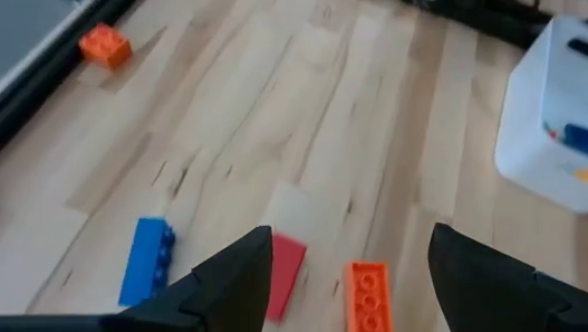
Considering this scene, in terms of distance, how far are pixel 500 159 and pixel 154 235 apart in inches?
13.93

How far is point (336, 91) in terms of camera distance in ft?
1.341

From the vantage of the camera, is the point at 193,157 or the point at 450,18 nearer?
the point at 193,157

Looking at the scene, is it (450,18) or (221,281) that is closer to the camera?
(221,281)

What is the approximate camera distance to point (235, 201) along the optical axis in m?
0.330

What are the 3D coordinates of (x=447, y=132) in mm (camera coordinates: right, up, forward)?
(176, 38, 404)

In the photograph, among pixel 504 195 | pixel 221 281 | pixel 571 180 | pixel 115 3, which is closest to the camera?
pixel 221 281

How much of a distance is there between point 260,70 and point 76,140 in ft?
0.630

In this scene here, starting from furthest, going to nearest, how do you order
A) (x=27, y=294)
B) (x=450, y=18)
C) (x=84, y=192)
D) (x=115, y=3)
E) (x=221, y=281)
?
1. (x=450, y=18)
2. (x=115, y=3)
3. (x=84, y=192)
4. (x=27, y=294)
5. (x=221, y=281)

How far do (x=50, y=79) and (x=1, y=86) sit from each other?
0.120 ft

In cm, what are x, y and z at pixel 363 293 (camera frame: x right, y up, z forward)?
(5.7, -10.5, 29.0)

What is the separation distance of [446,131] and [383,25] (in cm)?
17.0

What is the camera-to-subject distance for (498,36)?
1.615 feet

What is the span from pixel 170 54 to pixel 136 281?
24.6cm

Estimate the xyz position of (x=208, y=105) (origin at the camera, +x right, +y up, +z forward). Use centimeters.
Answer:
(-8.6, 6.1, 37.5)

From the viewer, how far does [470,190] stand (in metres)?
0.371

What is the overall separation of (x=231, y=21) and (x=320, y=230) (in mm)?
270

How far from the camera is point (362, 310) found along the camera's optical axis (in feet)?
0.923

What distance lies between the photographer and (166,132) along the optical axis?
0.353 meters

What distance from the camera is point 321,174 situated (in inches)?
13.98

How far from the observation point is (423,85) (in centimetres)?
43.2

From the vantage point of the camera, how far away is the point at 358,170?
0.364 meters

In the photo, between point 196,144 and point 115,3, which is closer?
point 196,144
